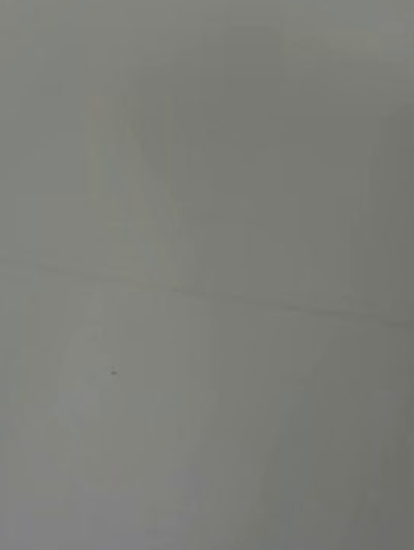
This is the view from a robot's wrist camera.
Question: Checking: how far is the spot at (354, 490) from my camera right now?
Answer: 37.5 centimeters

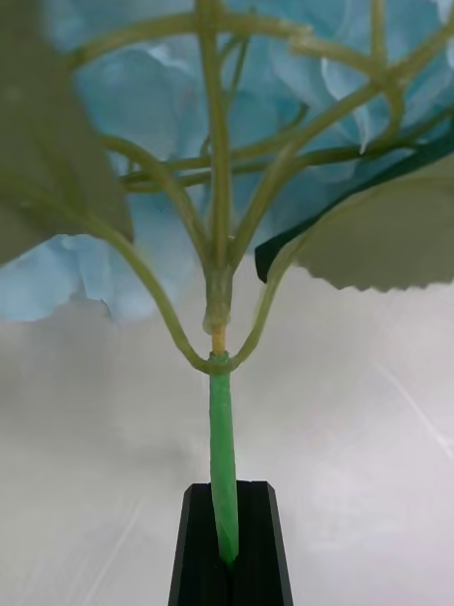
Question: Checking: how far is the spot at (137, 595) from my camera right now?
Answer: 12.2 centimeters

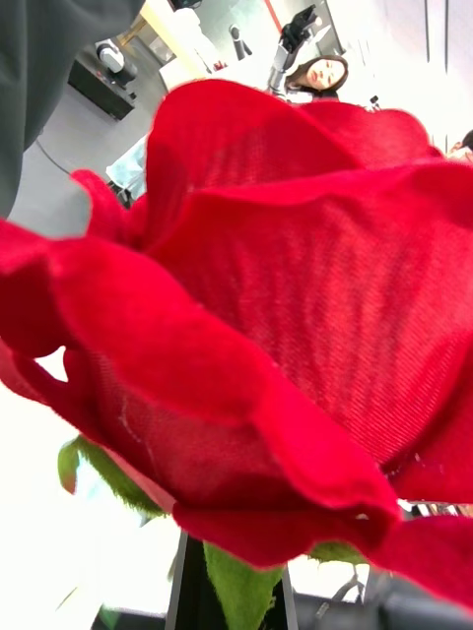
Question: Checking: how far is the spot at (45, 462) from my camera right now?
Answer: 41.6 centimeters

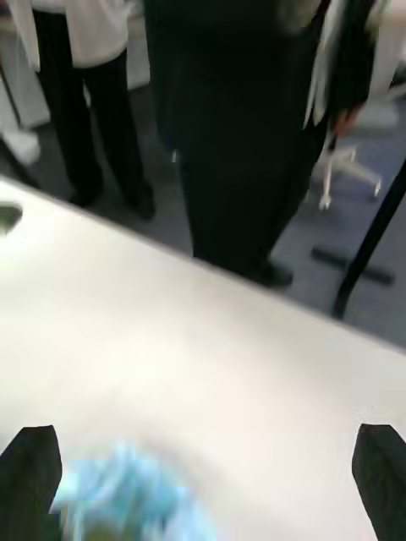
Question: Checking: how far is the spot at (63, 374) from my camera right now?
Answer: 41.6 centimeters

